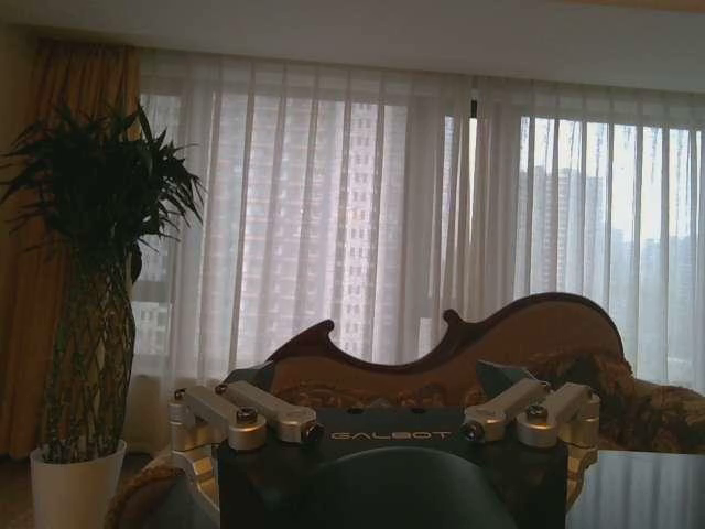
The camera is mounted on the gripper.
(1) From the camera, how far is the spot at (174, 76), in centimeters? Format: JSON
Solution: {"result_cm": 255.9}
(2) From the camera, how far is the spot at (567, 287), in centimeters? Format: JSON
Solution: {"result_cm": 258.8}
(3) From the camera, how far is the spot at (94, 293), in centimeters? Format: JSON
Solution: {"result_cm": 173.1}
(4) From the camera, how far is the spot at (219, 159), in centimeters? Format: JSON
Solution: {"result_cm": 254.9}
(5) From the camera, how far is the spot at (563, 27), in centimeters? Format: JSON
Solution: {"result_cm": 192.9}
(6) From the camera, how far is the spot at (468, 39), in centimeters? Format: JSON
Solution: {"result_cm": 209.4}
